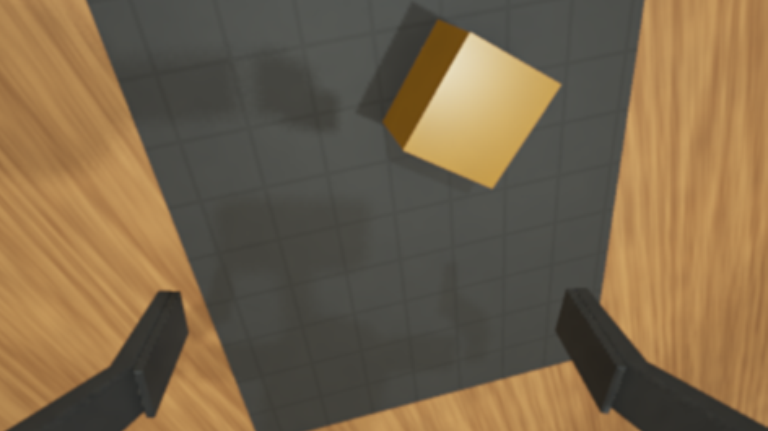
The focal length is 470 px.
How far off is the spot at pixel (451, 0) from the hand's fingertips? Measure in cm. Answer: 15.1
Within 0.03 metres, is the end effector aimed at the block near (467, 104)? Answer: No.
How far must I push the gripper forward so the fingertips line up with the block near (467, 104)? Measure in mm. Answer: 89
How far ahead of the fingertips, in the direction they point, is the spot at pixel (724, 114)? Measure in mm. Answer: 160
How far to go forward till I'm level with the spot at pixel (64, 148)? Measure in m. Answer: 0.099
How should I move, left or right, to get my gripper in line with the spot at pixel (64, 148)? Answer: left
